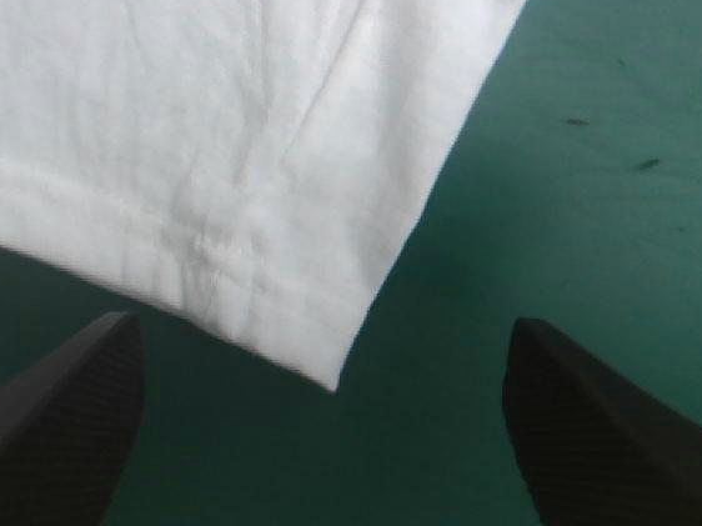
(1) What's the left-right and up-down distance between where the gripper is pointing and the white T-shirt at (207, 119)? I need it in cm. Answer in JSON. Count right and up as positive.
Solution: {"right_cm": -2.7, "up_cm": 4.0}
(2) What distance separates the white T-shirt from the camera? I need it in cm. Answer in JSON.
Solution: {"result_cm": 14.0}
